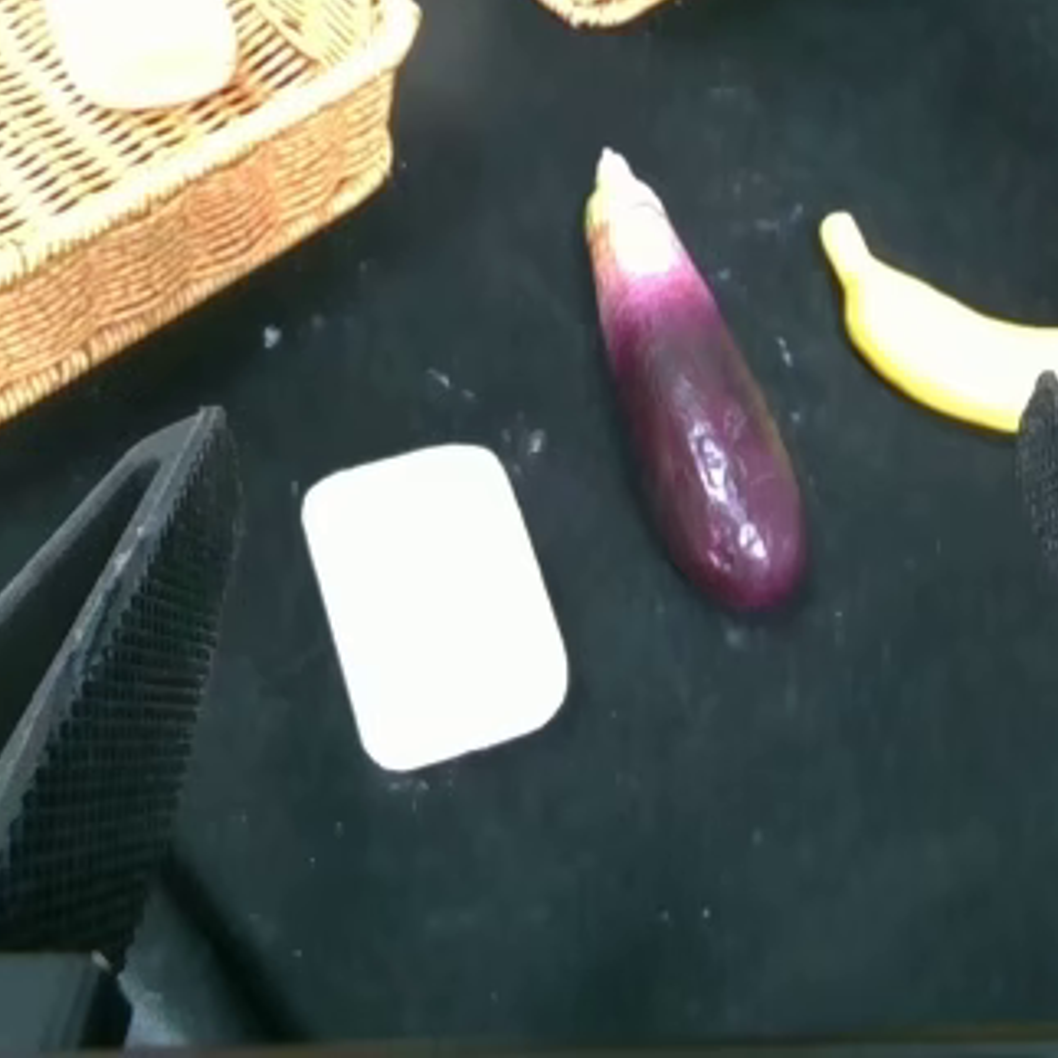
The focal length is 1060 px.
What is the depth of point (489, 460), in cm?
31.3
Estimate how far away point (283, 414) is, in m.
0.328
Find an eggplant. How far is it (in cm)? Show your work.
Position in the image: (712, 456)
Edge pixels: (623, 404), (742, 358)
Apparent size = sqrt((742 - 623)^2 + (404 - 358)^2) = 128 px
Physical size ≈ 4.0 cm
Distance = focal length * physical size / apparent size = 1060 * 4.0 / 128 = 33.1 cm
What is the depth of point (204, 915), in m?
0.270
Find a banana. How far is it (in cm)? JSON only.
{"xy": [967, 358], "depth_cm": 36.3}
